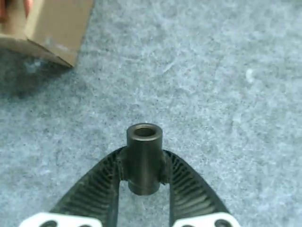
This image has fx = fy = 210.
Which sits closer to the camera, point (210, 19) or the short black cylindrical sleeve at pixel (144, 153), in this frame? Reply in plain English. The nearer to the camera, of point (210, 19) and the short black cylindrical sleeve at pixel (144, 153), is the short black cylindrical sleeve at pixel (144, 153).
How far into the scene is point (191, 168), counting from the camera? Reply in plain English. Looking through the camera, point (191, 168) is about 105 mm away.
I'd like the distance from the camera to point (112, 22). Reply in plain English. Point (112, 22) is at a depth of 144 mm.
